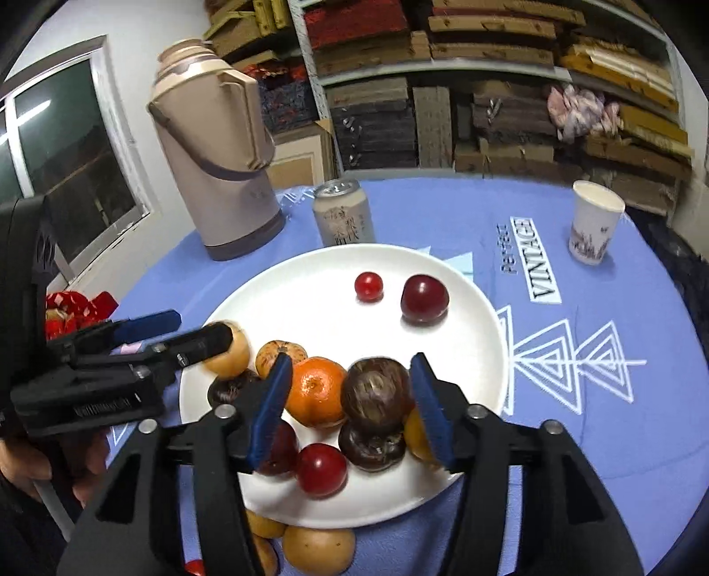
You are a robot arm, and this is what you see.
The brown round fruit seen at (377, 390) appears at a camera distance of 14 cm.
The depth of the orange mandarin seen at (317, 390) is 15 cm.
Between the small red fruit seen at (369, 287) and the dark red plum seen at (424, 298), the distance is 6 cm.
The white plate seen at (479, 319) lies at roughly 19 cm from the camera.
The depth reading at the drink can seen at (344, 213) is 28 cm.
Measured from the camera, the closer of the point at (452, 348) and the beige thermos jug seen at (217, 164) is the point at (452, 348).
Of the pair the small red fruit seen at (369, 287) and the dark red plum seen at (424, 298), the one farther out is the small red fruit.
